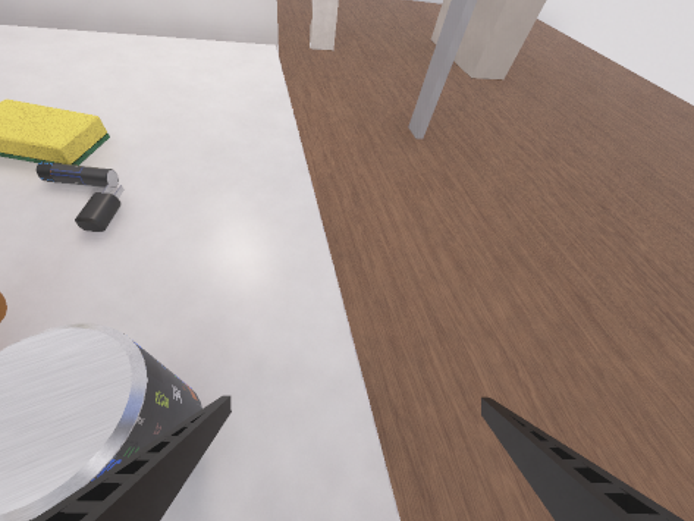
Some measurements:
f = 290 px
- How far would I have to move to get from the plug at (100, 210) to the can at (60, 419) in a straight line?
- 24.6cm
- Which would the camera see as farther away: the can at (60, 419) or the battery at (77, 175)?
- the battery
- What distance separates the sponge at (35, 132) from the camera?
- 31.6cm
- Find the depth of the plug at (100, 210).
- 28.0cm
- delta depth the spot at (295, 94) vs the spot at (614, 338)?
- 76.7cm
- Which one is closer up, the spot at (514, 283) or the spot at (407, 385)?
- the spot at (407, 385)
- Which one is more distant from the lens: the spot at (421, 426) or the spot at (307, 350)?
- the spot at (421, 426)
